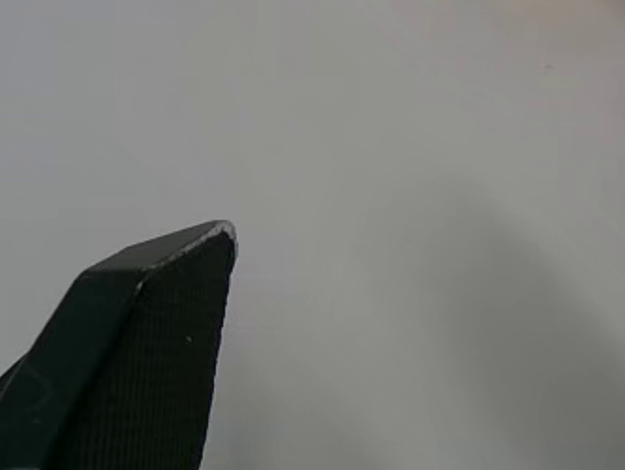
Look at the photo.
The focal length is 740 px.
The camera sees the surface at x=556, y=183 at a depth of 16.2 centimetres.
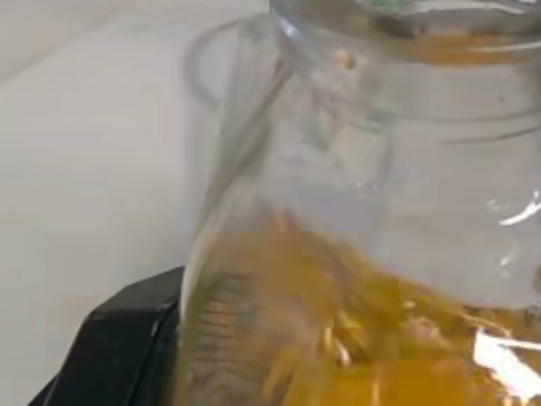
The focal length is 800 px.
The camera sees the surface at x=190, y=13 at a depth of 46.6 centimetres.
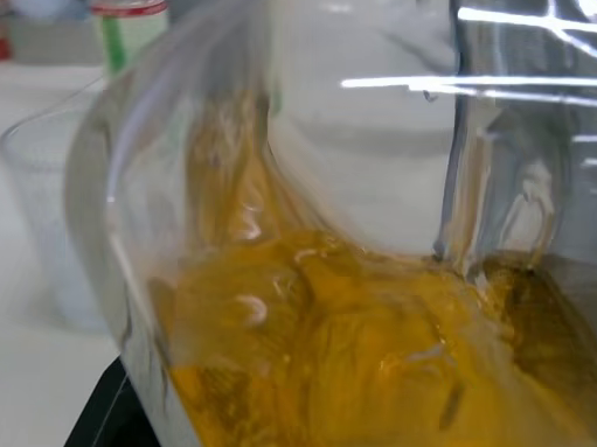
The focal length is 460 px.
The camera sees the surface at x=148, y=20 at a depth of 38.6 centimetres.
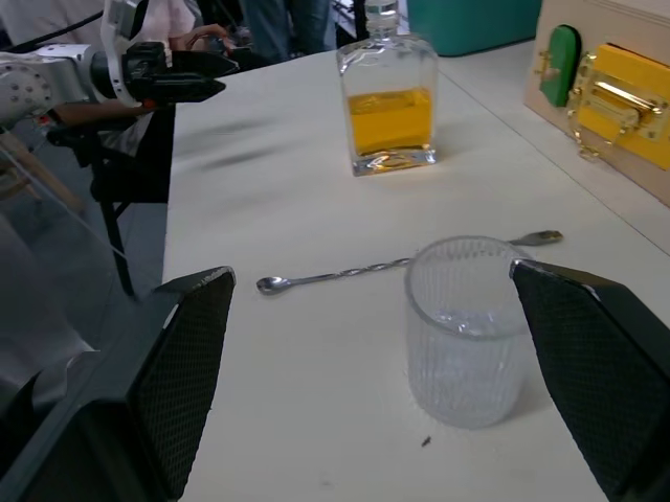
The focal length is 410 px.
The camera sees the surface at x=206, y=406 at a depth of 8.1 centimetres.
